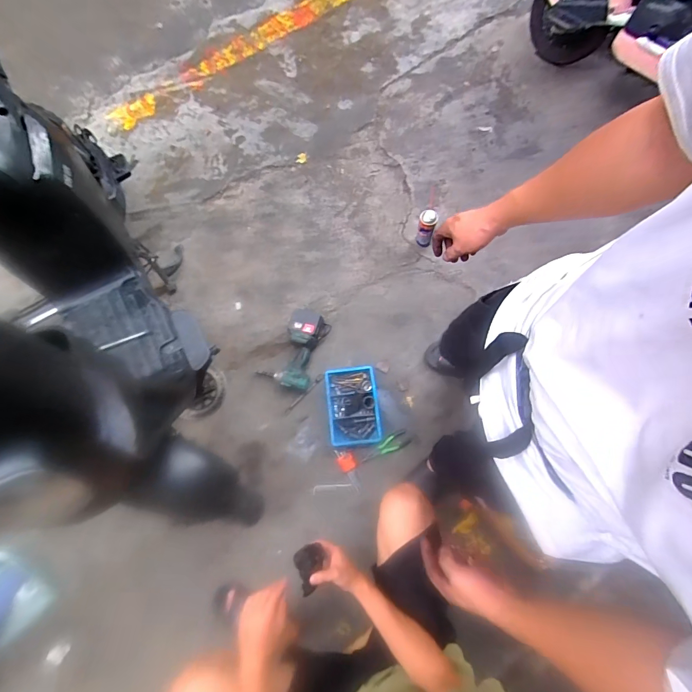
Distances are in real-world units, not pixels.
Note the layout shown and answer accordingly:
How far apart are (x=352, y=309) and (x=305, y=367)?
0.964 ft

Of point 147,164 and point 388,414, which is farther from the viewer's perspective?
point 147,164

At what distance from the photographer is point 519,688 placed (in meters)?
1.151

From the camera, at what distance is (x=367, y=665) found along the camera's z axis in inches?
44.62

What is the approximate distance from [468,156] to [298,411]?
1223mm

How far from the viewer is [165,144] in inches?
66.62

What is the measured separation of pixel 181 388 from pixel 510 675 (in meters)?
1.276

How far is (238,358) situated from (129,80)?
4.456 ft

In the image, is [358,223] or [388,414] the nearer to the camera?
[388,414]

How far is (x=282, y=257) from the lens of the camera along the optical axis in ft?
5.271

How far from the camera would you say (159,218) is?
1.615 meters

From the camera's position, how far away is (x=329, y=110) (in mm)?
1723

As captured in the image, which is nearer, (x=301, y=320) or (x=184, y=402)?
(x=184, y=402)

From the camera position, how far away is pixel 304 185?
1662mm

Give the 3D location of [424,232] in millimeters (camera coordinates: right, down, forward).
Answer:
(289, -418, 1456)

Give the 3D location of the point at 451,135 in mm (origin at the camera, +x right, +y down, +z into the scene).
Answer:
(439, -873, 1641)

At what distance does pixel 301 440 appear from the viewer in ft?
4.535

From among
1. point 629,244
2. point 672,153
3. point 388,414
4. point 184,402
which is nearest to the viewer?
point 629,244

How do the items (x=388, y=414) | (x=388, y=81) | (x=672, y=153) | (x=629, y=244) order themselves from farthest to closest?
(x=388, y=81)
(x=388, y=414)
(x=672, y=153)
(x=629, y=244)

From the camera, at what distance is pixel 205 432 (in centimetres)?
136.4

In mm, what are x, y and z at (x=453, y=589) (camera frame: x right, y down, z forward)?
(153, 347, 562)

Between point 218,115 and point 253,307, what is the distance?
909mm

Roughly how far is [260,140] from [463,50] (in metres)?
0.951
